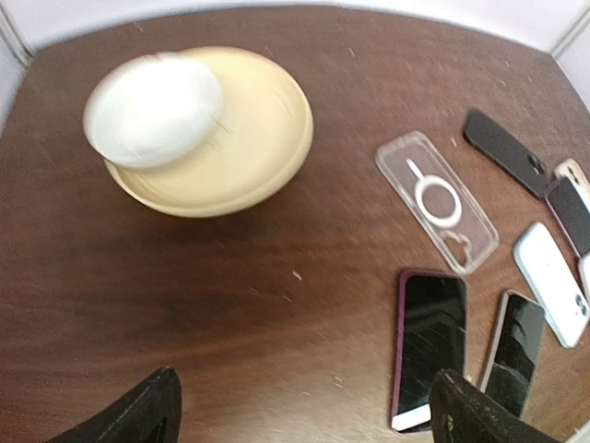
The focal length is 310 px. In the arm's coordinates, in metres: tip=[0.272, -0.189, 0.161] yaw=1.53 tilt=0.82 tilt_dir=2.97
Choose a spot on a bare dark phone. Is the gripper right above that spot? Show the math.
Bare dark phone: pixel (484, 134)
Where the gripper would land: (279, 367)
Offset right in the image: about 0.255 m
Offset up in the image: about 0.265 m
Image right, in the arm's axes = (cos(yaw), sin(yaw)) = (cos(1.53), sin(1.53)) = (0.041, 0.999)
Image up, in the arm's axes = (-sin(yaw), cos(yaw)) = (-0.999, 0.041)
Move = offset right * image right + offset up * image up = 0.255 * (0.041, 0.999) + 0.265 * (-0.999, 0.041) = (-0.254, 0.266) m
New position = tip + move = (0.272, -0.189) + (-0.254, 0.266) = (0.018, 0.077) m
Distance to move = sqrt((-0.254)^2 + 0.266^2) = 0.368 m
Lined up (within 0.02 m)? 0.368 >= 0.02, so no
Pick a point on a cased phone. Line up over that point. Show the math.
Cased phone: pixel (541, 263)
Where the gripper would land: (279, 367)
Offset right in the image: about 0.299 m
Offset up in the image: about 0.090 m
Image right, in the arm's axes = (cos(yaw), sin(yaw)) = (cos(1.53), sin(1.53)) = (0.041, 0.999)
Image up, in the arm's axes = (-sin(yaw), cos(yaw)) = (-0.999, 0.041)
Move = offset right * image right + offset up * image up = 0.299 * (0.041, 0.999) + 0.090 * (-0.999, 0.041) = (-0.078, 0.302) m
New position = tip + move = (0.272, -0.189) + (-0.078, 0.302) = (0.194, 0.113) m
Distance to move = sqrt((-0.078)^2 + 0.302^2) = 0.312 m
Lined up to begin with (within 0.02 m)? 0.312 >= 0.02, so no
